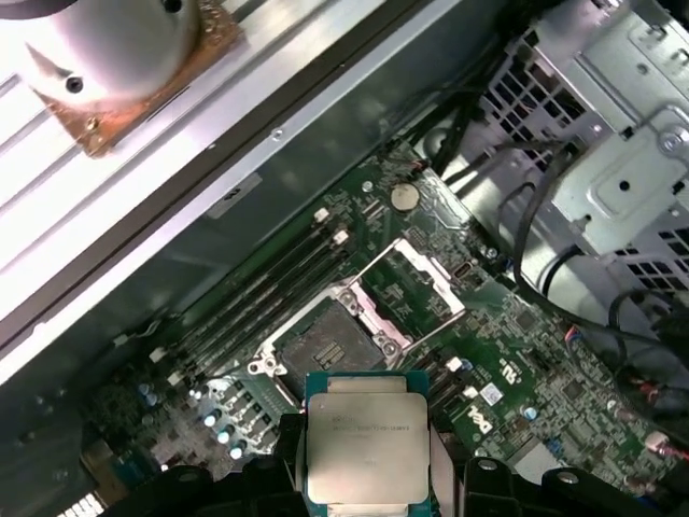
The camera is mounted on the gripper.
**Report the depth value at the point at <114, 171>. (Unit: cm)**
33cm

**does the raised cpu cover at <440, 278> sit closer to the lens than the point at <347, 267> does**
yes

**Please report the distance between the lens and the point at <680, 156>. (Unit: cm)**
23cm

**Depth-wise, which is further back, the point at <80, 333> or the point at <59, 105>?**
the point at <59, 105>

